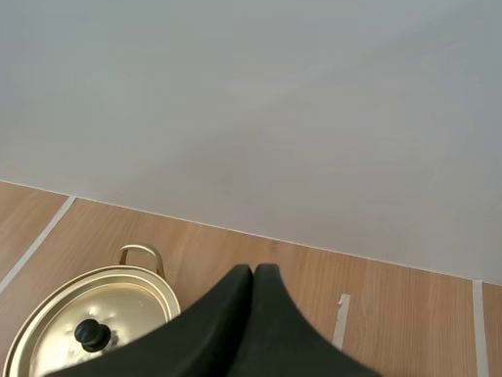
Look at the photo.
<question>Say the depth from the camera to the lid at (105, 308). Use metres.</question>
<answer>Somewhere near 0.407 m.</answer>
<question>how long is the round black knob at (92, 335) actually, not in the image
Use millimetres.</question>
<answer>Probably 33 mm.</answer>
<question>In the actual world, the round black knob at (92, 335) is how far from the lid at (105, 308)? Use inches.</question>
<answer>I get 1.9 in.</answer>
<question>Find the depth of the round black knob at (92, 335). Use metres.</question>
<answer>About 0.361 m.</answer>
